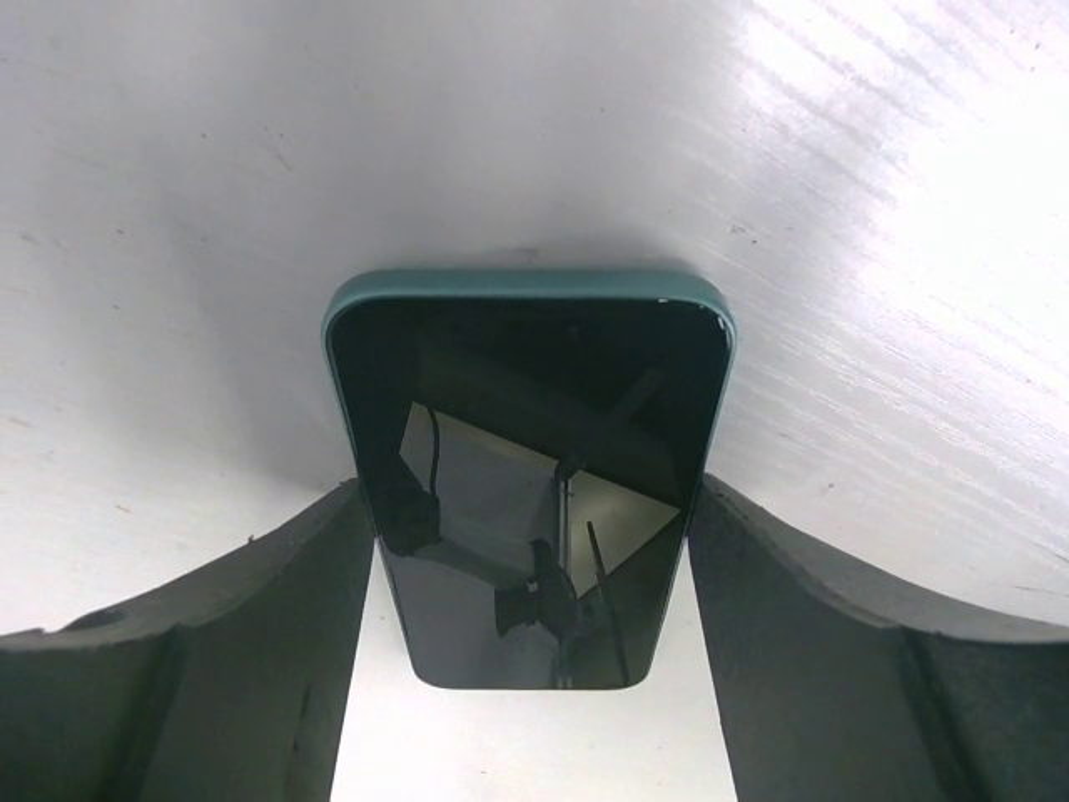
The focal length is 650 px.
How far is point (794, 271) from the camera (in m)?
0.113
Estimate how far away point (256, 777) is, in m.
0.085
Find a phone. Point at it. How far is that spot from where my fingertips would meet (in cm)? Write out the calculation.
Where the fingertips would meet: pixel (530, 487), depth ≈ 14.9 cm
Phone: pixel (528, 410), depth ≈ 12.2 cm
Ahead = object depth − fingertip depth = 12.2 − 14.9 = -2.7 cm
Right of the fingertips ≈ 0.0 cm
Down from the fingertips ≈ -1.8 cm
Total distance = √(ahead² + right² + down²) = √((-2.7)² + 0.0² + (-1.8)²) = 3.2 cm
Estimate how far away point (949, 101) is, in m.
0.094
